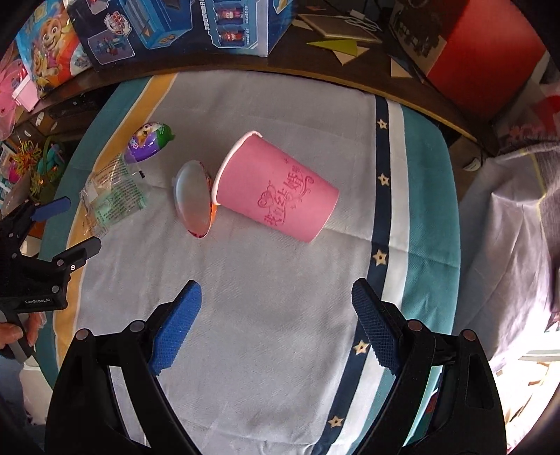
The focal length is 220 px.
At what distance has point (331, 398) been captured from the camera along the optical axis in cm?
15.5

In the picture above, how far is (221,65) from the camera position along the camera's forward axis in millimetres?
248

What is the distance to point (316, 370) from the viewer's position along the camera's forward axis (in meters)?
0.165

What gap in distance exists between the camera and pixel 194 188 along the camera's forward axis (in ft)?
0.602

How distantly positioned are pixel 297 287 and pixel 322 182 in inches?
3.67

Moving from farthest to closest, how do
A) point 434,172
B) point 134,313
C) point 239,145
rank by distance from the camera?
point 434,172 > point 134,313 > point 239,145

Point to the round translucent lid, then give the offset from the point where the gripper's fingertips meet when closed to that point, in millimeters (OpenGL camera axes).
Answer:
(193, 200), offset (-78, 60, -57)

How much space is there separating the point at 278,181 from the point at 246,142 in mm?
38

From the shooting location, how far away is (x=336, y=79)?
0.795 feet

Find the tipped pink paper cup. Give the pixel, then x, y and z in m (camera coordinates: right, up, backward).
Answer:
(277, 191), at (0.000, 0.024, -0.149)

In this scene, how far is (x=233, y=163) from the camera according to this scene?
0.470 ft

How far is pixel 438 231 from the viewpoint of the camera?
204 mm

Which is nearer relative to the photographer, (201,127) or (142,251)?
(142,251)

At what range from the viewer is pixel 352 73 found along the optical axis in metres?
0.246

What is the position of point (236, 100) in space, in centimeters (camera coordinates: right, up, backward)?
(-5.3, 16.3, -24.4)

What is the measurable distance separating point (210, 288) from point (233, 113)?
0.204 m

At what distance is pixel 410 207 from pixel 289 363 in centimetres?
20.8

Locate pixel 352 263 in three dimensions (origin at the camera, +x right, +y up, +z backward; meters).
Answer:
(0.071, -0.036, -0.193)

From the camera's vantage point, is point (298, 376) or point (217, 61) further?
point (217, 61)
